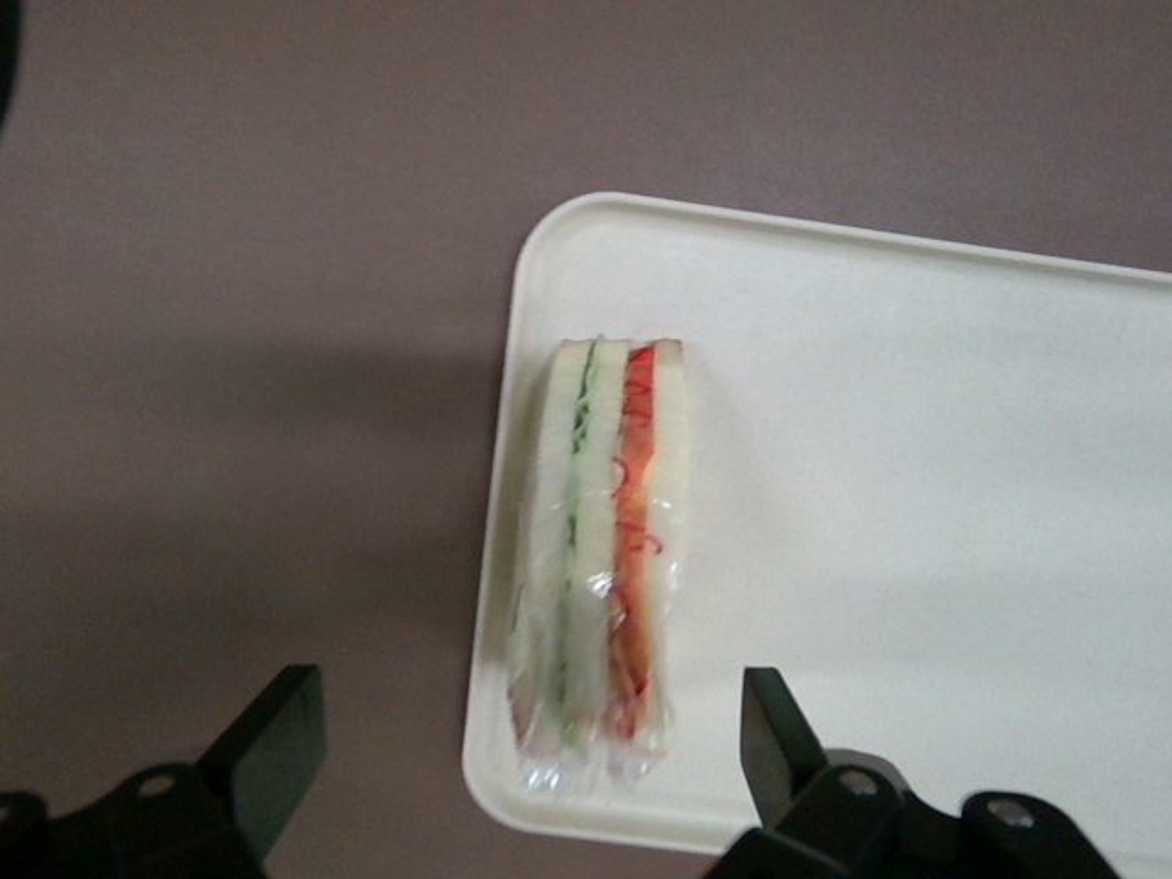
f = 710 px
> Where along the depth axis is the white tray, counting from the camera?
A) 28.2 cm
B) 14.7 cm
A)
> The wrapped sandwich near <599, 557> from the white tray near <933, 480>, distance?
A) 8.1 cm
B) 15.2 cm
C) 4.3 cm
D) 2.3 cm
B)
